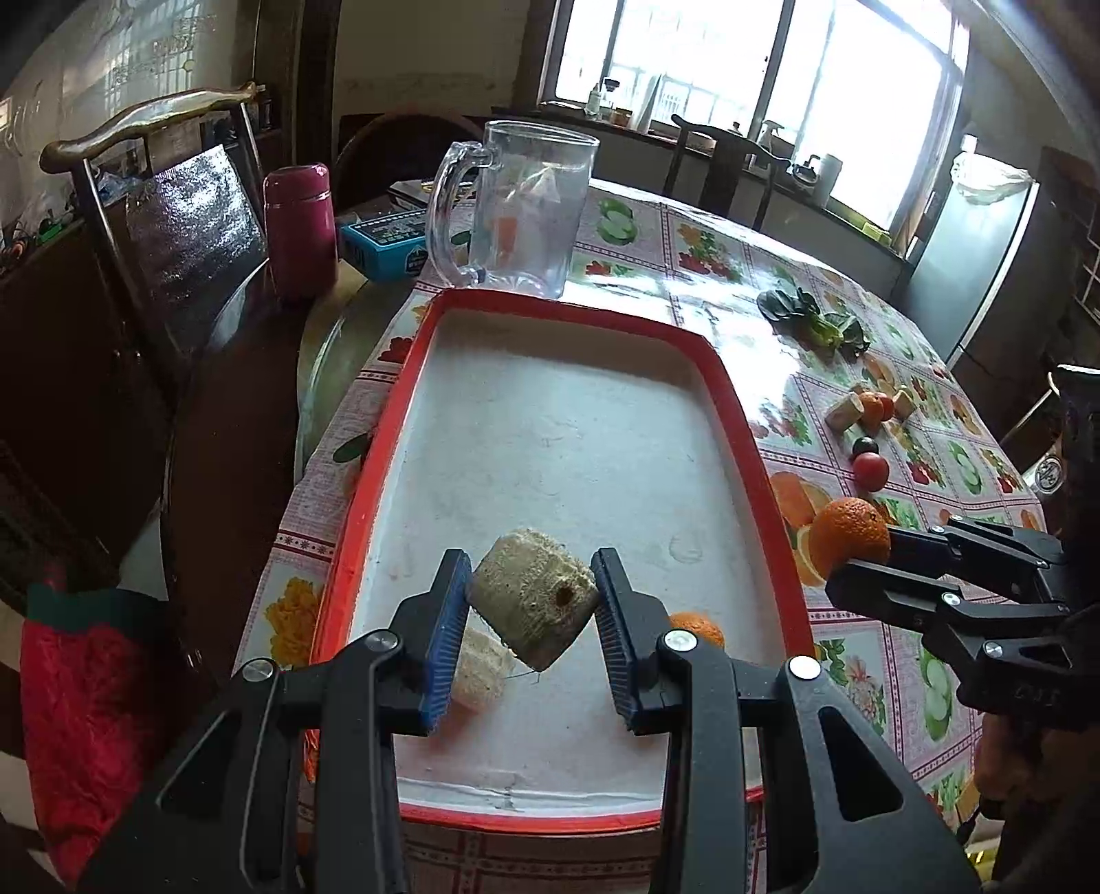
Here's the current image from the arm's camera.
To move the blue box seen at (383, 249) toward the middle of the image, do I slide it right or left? right
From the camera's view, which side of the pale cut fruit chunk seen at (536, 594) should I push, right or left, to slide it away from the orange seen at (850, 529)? right
